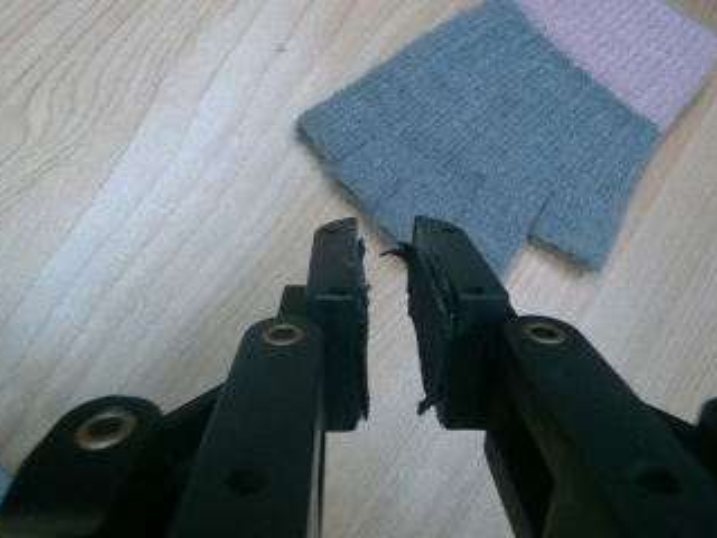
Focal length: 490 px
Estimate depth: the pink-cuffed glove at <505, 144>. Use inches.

About 7.3 in.

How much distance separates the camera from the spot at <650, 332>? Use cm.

About 17.8 cm.

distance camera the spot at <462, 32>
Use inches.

About 7.7 in.

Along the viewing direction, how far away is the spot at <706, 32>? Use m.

About 0.221 m.

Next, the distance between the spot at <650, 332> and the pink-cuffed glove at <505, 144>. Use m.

About 0.087 m.

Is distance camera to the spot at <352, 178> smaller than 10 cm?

No.

